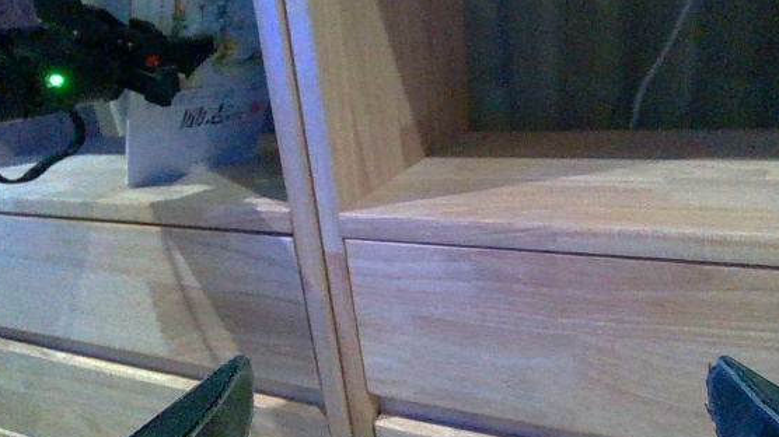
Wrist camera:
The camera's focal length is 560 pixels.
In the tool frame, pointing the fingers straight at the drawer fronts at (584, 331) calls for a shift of 3.4in to the right and 5.8in down.
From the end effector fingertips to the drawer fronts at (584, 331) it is 10.3in.
